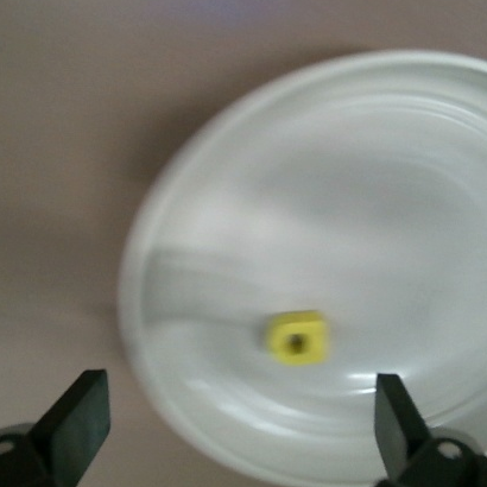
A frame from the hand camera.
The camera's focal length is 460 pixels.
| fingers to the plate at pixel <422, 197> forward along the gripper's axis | 0.029 m. |
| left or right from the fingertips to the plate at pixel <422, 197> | Right. |
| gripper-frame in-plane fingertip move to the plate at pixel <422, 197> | 0.070 m to the right, 0.064 m up. |
